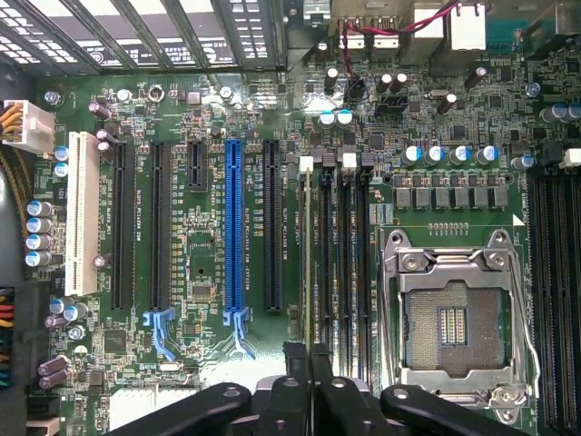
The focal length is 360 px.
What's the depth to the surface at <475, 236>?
Measured from the camera, the surface at <475, 236> is 193 mm away.
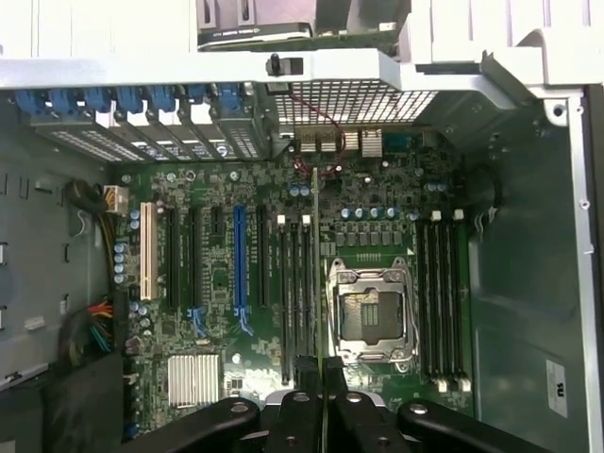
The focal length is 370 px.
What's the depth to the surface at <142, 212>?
Measured from the camera, the surface at <142, 212> is 327 mm away.
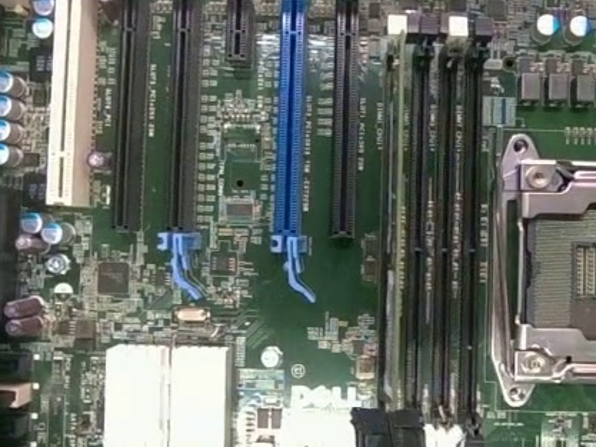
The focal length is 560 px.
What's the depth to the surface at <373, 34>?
Measured from the camera, the surface at <373, 34> is 215 mm away.
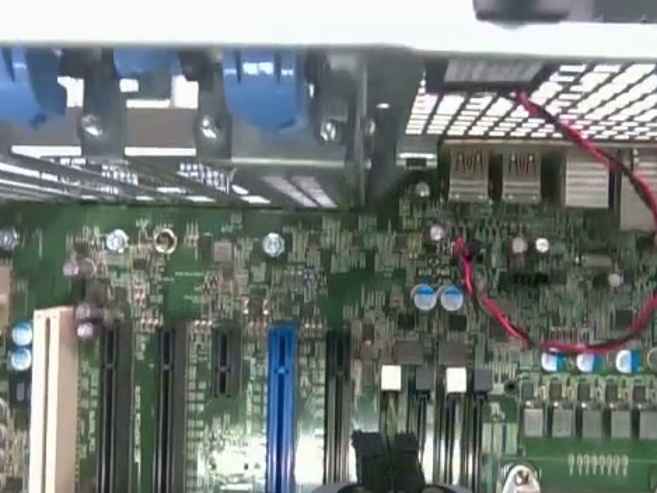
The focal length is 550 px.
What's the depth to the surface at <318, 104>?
Measured from the camera, the surface at <318, 104> is 92 mm away.
